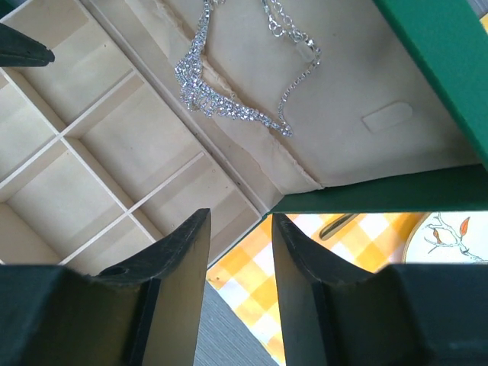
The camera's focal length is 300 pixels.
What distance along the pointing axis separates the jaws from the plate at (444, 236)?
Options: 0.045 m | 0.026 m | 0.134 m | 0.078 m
0.078 m
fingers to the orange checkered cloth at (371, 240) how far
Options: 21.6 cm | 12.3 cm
21.6 cm
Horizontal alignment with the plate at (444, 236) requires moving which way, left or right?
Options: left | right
right
